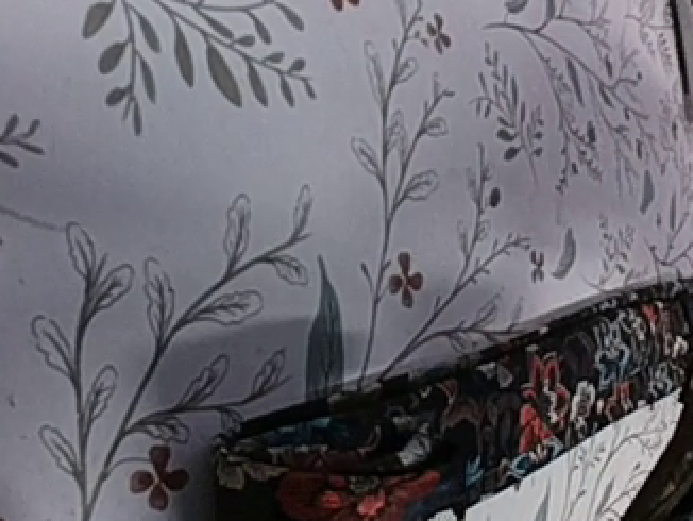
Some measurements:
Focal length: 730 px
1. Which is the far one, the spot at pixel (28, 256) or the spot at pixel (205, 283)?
The spot at pixel (205, 283).
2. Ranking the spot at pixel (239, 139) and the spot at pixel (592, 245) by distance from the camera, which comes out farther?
The spot at pixel (592, 245).
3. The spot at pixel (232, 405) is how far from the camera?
Around 14.1 cm.
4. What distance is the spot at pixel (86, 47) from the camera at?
Around 11.7 cm.
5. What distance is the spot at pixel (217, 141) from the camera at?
Around 14.1 cm.
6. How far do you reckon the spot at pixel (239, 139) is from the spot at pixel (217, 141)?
Around 0.6 cm.
